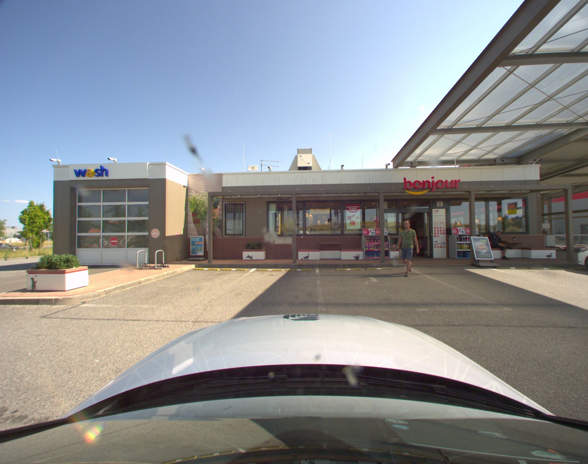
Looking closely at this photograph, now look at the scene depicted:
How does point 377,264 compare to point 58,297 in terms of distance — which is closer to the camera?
point 58,297

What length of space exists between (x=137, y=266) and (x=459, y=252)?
1390cm

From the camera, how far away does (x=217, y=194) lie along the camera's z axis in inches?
377

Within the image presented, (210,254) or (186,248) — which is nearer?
(210,254)

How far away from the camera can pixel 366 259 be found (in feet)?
33.1

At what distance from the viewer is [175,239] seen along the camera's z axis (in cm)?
1025

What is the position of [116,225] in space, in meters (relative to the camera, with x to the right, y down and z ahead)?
(-10.63, -0.28, 12.84)

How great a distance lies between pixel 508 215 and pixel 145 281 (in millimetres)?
17656

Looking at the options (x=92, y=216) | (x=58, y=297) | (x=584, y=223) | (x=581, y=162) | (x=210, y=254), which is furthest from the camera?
(x=584, y=223)

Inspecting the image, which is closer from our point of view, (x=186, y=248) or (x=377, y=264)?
(x=377, y=264)

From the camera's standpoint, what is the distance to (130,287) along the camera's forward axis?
589 cm

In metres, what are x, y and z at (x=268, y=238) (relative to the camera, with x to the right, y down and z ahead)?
(-1.46, 0.41, 10.99)

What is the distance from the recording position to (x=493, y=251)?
997 centimetres

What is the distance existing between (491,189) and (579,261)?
11.9 ft

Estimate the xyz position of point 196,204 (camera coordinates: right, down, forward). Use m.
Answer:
(-5.22, -1.33, 11.28)

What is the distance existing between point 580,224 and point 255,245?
119ft

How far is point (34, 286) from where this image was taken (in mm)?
6317

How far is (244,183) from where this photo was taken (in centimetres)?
1121

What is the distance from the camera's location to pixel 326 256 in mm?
10776

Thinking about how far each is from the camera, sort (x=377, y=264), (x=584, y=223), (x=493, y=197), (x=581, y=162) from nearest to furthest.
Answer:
(x=377, y=264), (x=493, y=197), (x=581, y=162), (x=584, y=223)

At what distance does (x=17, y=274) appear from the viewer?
8.15 metres

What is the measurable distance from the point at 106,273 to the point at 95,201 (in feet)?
22.7

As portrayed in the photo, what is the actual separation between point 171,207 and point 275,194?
4836mm
